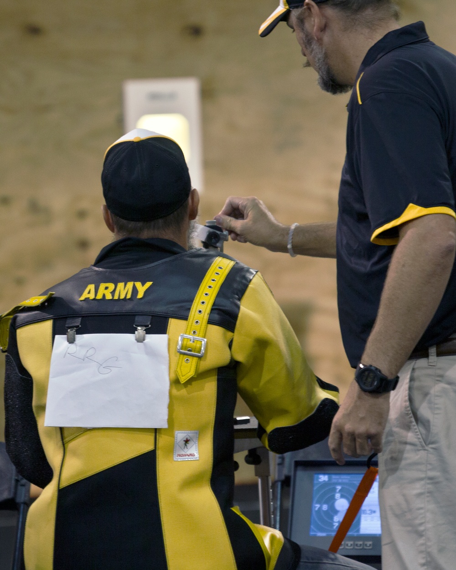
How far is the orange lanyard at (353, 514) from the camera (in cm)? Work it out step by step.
Endpoints: (375, 467), (331, 551)
True size ≈ 16.5 cm
Size in the image = √((375 − 331)² + (551 − 467)²) = 95 px
Focal length ≈ 5040 px
Depth = focal length × true size ÷ size in the image = 5040 × 16.5 ÷ 95 = 875.4 cm
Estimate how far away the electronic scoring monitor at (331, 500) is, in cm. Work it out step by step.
Endpoints: (346, 460), (347, 556)
True size ≈ 18.0 cm
Size in the image = √((347 − 346)² + (556 − 460)²) = 96 px
Depth = focal length × true size ÷ size in the image = 5040 × 18.0 ÷ 96 = 945.0 cm
